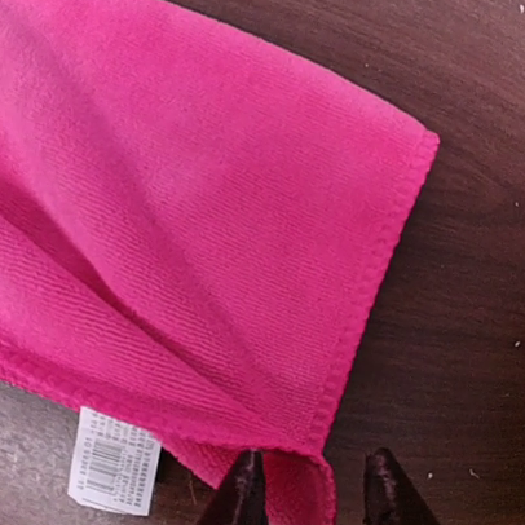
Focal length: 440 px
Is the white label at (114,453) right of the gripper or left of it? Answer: Looks like left.
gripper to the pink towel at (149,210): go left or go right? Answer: The pink towel at (149,210)? left.
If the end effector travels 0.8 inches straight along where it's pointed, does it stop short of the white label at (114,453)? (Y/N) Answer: N
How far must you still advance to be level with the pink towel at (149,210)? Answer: Something like 4.2 centimeters.
